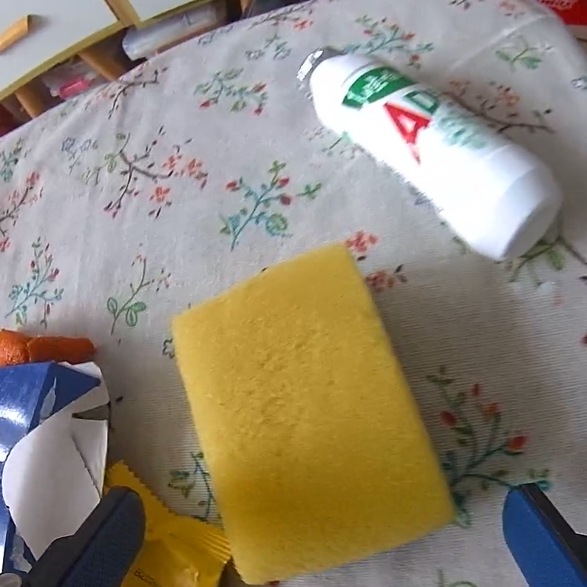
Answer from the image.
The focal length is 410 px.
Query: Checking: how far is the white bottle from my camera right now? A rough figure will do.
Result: It's 11 centimetres away.
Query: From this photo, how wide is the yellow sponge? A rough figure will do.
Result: Somewhere near 6 centimetres.
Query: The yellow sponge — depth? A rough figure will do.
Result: About 11 centimetres.
